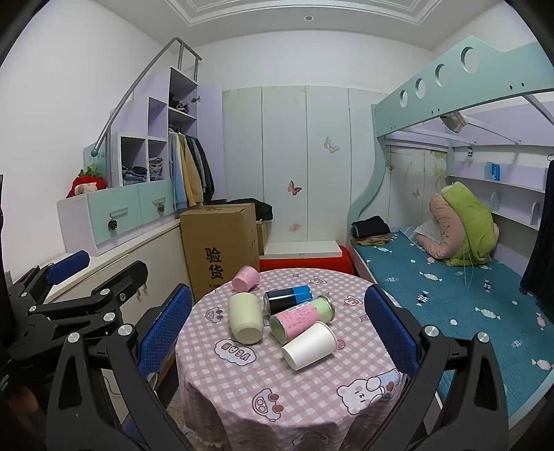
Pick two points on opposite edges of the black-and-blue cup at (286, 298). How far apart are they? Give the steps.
Physical span ~ 11.3 cm
Endpoints: (264, 305), (310, 291)
Span in the image = sqrt((310 - 264)**2 + (305 - 291)**2) = 48 px
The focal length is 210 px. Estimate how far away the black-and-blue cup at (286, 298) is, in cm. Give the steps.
Distance from the camera = focal length * physical span / span in the image = 210 * 11.3 / 48 = 49.4 cm
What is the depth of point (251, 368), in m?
0.331
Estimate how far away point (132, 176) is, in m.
0.948
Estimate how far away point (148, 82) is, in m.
1.162
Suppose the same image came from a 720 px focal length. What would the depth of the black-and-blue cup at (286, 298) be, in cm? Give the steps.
Distance from the camera = focal length * physical span / span in the image = 720 * 11.3 / 48 = 169.5 cm
